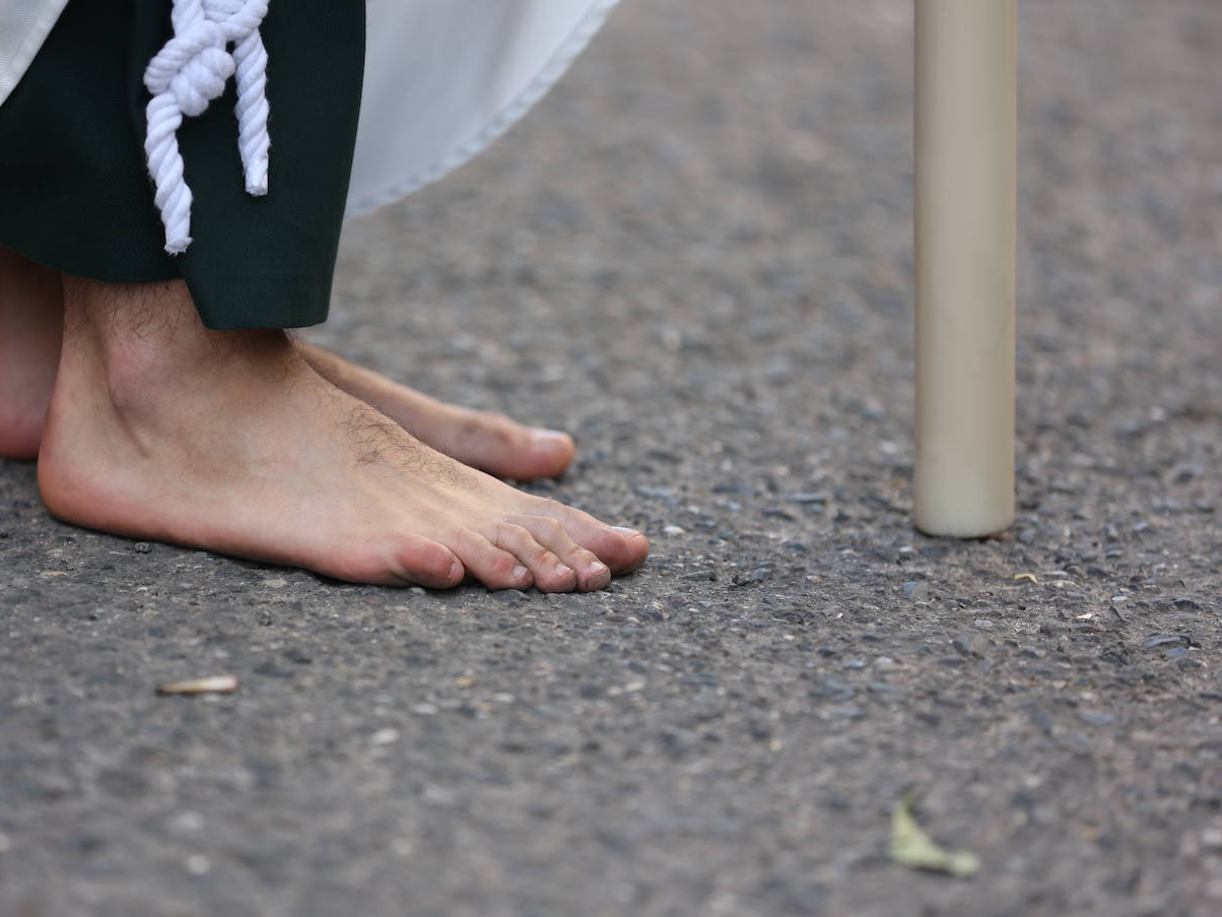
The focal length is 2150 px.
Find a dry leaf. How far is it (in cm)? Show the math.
Position in the image: (926, 847)
Edge pixels: (893, 828), (971, 876)
Span in the image = √((971 - 893)² + (876 - 828)²) = 92 px
Physical span ≈ 3.3 cm
Depth = focal length · physical span / span in the image = 2150 · 3.3 / 92 = 77.1 cm
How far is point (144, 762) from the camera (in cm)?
79.5
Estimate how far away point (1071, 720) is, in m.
0.850
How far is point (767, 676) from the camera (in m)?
0.873
